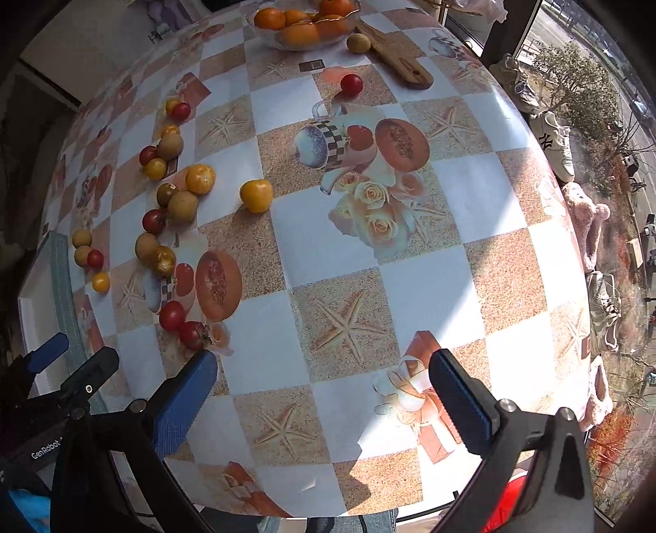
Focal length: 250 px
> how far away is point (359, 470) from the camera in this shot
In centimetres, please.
14.5
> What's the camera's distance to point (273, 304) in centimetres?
16.8
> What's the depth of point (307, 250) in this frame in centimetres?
16.8
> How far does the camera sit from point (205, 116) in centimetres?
19.6
